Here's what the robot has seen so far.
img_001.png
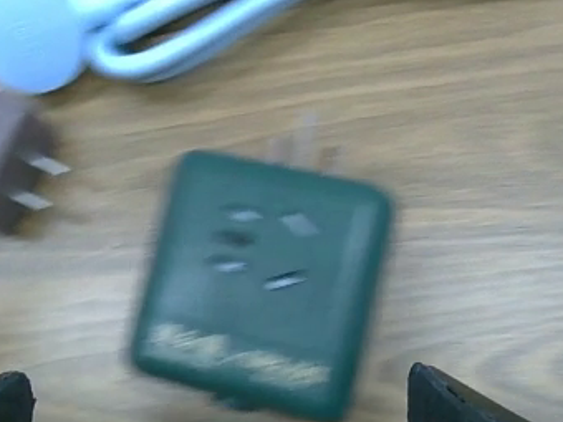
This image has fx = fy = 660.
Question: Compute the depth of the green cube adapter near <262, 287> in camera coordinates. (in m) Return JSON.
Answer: {"answer_m": 0.149}

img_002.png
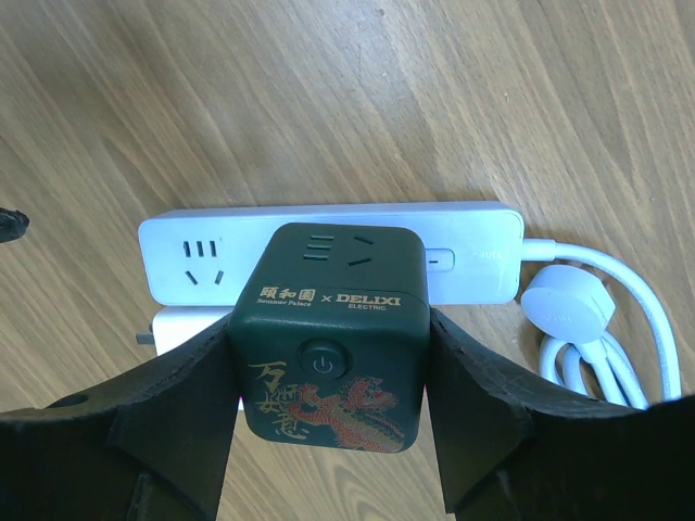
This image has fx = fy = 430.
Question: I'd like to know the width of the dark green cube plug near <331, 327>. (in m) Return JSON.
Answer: {"answer_m": 0.055}

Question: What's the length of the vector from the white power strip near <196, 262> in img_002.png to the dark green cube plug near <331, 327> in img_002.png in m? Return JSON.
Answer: {"answer_m": 0.110}

